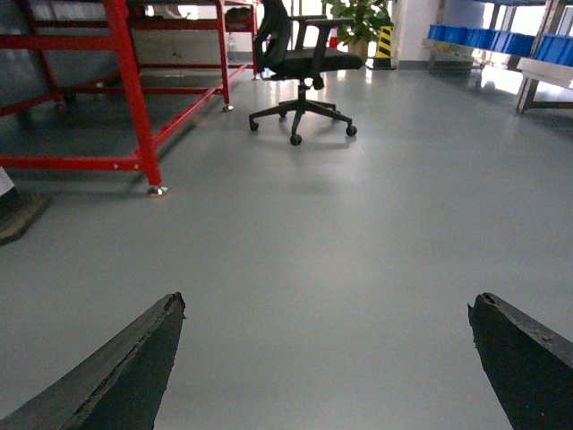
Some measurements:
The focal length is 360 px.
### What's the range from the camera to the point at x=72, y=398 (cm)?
About 6.2 centimeters.

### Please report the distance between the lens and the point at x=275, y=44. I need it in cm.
About 185.8 centimeters.

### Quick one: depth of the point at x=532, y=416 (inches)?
About 3.1 inches.

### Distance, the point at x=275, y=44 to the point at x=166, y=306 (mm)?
About 2012 millimeters.

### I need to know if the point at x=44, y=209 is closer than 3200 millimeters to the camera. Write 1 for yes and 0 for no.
1

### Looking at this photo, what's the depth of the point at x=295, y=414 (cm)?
About 67.7 centimeters.

